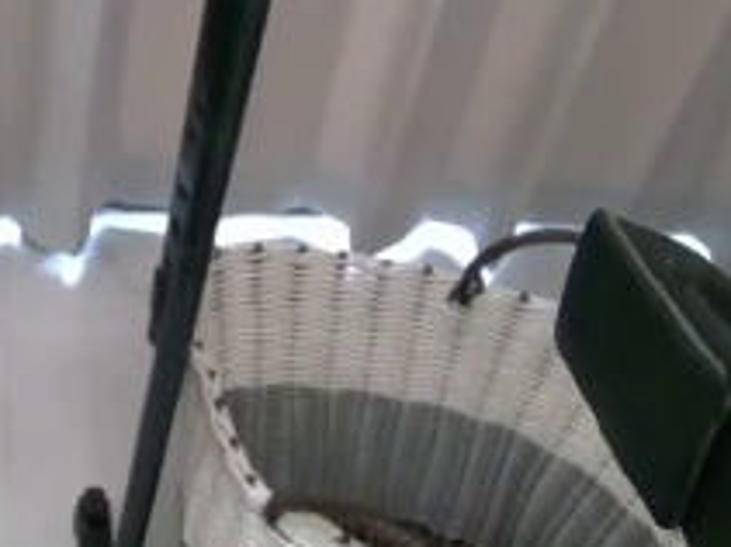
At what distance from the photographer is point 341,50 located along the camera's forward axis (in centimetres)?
153.0

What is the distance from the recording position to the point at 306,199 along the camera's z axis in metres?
1.698

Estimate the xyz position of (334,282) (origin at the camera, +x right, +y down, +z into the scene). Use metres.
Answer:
(-0.031, 0.007, 1.002)

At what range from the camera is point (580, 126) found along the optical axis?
168.2 centimetres

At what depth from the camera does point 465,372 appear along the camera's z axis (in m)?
1.035

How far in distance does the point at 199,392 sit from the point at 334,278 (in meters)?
0.215

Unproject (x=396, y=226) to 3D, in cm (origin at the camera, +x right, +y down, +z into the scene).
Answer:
(3.7, -7.0, 174.3)

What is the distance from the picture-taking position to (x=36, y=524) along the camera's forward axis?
117.3 centimetres

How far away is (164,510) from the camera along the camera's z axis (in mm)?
1040

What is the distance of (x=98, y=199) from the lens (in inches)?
60.38

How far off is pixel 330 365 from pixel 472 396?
125 mm

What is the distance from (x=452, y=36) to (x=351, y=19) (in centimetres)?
13.0

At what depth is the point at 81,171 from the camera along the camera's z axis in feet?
4.820

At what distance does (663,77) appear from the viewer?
65.15 inches

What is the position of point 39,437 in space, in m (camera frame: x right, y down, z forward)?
(-0.375, 0.192, 1.261)
